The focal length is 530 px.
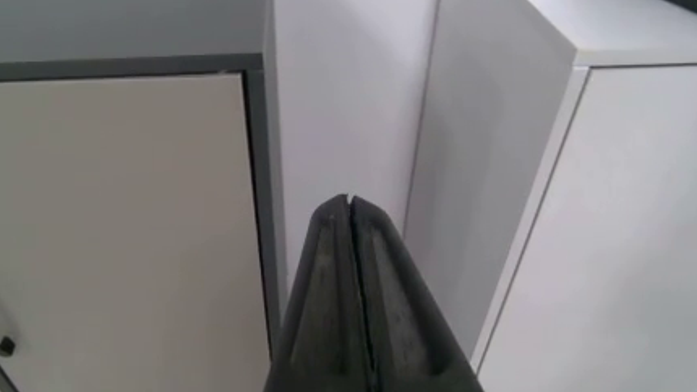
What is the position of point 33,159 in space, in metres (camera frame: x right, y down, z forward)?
(-0.154, -0.018, 0.250)

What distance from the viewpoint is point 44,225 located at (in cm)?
27.7

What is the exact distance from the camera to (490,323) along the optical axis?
0.36m

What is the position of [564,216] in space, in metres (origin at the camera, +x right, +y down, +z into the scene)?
(0.120, 0.012, 0.305)

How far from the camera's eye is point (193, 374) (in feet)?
1.25

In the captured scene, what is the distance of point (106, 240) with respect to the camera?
288mm

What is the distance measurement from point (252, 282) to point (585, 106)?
207 mm

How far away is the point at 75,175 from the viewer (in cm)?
25.9

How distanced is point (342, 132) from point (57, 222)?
0.947 feet

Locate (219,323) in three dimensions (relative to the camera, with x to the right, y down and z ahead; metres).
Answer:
(-0.086, 0.085, 0.345)

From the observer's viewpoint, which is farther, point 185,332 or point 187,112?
point 185,332

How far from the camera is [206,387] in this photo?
39.5 cm

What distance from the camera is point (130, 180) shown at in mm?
264

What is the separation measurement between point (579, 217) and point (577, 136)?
53 millimetres

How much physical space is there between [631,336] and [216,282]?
0.30 metres

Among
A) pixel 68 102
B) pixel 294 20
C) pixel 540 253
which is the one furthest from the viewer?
pixel 294 20

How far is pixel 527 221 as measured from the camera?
30.4 centimetres

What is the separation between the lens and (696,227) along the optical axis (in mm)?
325

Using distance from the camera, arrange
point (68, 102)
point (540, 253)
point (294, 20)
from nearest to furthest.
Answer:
point (68, 102) → point (540, 253) → point (294, 20)

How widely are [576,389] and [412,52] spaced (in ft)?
1.02

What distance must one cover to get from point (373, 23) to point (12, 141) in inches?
11.47

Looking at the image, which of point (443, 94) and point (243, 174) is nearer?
point (243, 174)

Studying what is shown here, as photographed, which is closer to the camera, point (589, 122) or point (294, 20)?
point (589, 122)
